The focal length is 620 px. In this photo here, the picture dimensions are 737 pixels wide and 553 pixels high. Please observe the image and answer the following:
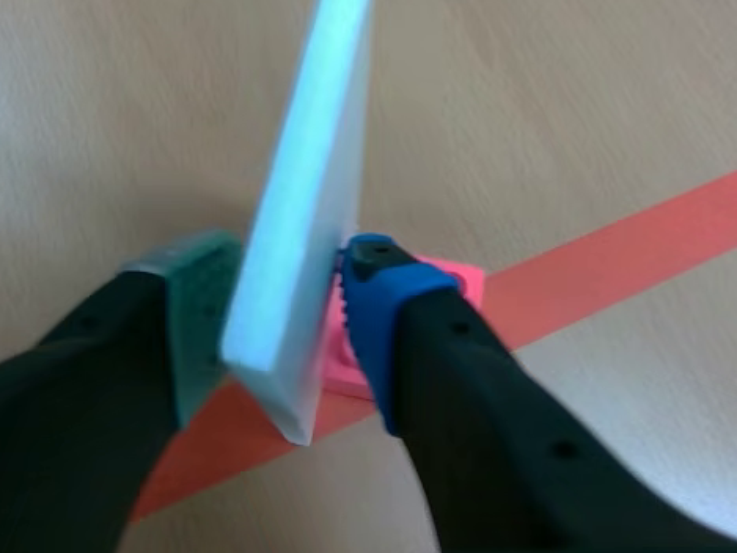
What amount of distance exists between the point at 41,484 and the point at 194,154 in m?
0.112

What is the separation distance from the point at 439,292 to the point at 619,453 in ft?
0.297

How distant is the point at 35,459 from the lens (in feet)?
0.240

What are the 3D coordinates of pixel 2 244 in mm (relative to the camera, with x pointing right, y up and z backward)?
(-94, 8, -155)

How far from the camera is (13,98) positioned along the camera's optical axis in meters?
0.168

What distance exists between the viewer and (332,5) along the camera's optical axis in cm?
8.7

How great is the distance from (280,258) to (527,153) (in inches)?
4.92

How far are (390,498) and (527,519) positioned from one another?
0.089 metres

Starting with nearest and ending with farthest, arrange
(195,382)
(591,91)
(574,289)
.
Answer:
1. (195,382)
2. (574,289)
3. (591,91)

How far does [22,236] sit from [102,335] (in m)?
0.090

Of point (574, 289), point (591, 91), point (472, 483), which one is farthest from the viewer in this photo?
point (591, 91)

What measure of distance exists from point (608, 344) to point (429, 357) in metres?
0.098

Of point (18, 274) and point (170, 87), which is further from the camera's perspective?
point (170, 87)

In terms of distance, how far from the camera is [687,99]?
0.643 ft

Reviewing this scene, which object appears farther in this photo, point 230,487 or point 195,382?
point 230,487

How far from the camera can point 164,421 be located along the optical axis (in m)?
0.105

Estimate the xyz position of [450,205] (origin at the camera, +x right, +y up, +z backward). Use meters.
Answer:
(0.023, 0.020, -0.174)

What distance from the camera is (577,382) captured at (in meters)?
0.163

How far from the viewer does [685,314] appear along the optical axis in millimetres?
172

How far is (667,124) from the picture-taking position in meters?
0.192

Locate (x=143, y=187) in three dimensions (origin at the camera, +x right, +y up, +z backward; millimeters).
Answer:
(-61, 24, -164)

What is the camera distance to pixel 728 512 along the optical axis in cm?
15.7

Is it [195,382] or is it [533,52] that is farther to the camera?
[533,52]
